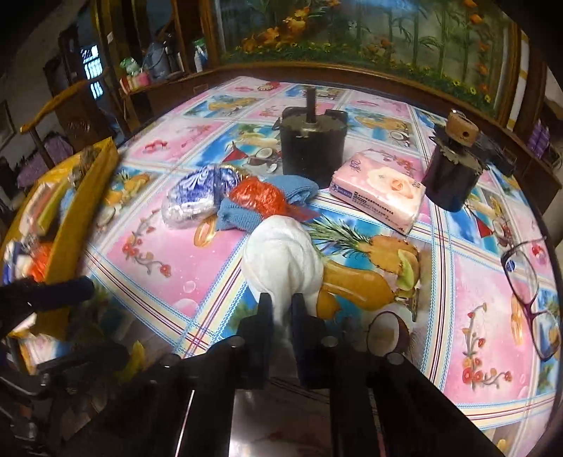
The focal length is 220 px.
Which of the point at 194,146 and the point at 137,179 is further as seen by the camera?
the point at 194,146

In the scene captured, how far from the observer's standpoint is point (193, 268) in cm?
15.5

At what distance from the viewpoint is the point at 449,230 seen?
15.9 cm

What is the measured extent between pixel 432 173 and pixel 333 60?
3.854 ft

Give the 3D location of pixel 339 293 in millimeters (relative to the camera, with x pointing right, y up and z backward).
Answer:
(41, -33, -137)

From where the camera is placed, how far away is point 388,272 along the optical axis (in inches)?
5.59

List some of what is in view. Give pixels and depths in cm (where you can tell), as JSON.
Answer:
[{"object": "tabletop", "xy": [475, 281]}, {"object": "blue towel", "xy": [243, 211], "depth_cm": 15.3}, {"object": "orange bag", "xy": [260, 197], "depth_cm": 15.0}, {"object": "white cloth", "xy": [282, 257], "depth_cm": 11.8}]

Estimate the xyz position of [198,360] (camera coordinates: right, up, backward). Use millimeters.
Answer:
(-29, -44, -68)

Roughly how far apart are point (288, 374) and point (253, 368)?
4.6 cm

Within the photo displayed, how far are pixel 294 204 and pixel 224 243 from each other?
0.06 m

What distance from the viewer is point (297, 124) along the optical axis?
0.523 feet

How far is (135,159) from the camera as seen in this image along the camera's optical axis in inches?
10.83

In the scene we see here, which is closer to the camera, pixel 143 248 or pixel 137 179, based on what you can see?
pixel 143 248

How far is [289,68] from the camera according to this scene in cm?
92.8

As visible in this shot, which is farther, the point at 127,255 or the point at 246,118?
the point at 246,118

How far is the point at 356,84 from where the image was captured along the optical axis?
0.87 m

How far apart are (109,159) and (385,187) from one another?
0.37 meters

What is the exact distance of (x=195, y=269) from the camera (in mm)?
154
